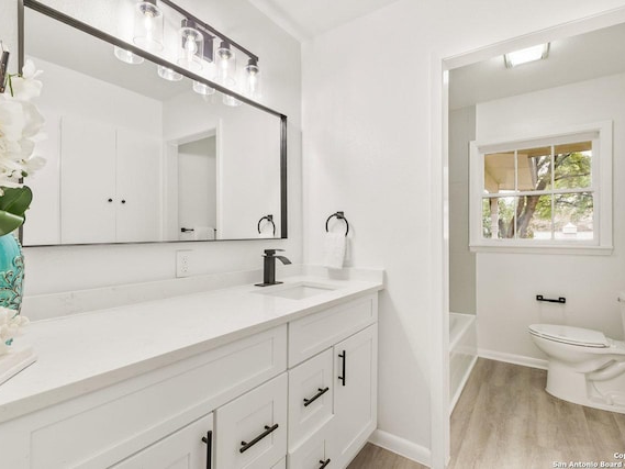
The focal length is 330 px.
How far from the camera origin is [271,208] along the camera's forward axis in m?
1.96

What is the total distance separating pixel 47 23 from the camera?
3.60ft

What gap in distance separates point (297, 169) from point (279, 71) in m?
0.59

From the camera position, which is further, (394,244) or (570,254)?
(570,254)

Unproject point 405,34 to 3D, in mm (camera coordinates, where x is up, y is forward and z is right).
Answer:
(1064, 1753, 499)

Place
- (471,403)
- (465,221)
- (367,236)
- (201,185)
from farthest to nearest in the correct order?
(465,221) > (471,403) > (367,236) > (201,185)

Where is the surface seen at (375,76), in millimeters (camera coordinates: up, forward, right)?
(886, 1849, 353)

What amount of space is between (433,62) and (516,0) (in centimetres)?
40

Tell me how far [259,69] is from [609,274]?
2.92 meters

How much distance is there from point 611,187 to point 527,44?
176 centimetres

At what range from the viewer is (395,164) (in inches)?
69.7

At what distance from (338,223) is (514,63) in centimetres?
174

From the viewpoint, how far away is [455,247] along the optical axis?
318cm

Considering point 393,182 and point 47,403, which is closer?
point 47,403

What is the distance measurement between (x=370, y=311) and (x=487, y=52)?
1.37 meters

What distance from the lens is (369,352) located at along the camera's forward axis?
66.7 inches

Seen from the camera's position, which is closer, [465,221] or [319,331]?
[319,331]

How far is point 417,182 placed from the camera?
170cm

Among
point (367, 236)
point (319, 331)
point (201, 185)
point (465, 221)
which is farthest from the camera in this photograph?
point (465, 221)

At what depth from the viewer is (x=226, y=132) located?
1.71 meters

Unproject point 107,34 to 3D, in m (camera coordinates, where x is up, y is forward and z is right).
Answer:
(0.72, 1.22, -0.74)

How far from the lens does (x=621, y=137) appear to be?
2.46 metres

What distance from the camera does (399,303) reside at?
69.4 inches
